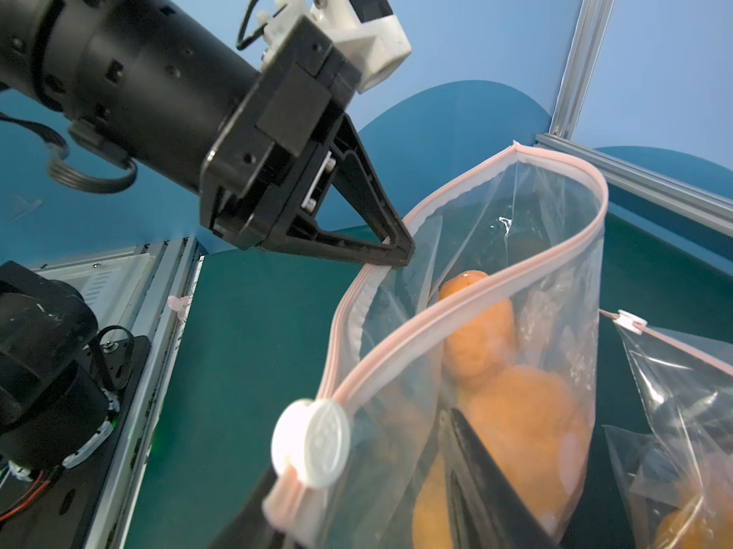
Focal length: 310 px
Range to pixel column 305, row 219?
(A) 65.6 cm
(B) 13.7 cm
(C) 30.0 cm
B
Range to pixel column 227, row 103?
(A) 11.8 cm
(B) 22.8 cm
A
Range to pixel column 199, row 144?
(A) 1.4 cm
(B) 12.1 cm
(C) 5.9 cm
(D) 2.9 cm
B
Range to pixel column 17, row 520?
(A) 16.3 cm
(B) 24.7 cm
B
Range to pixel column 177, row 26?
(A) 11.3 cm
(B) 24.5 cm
A
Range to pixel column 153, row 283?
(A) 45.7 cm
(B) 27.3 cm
A
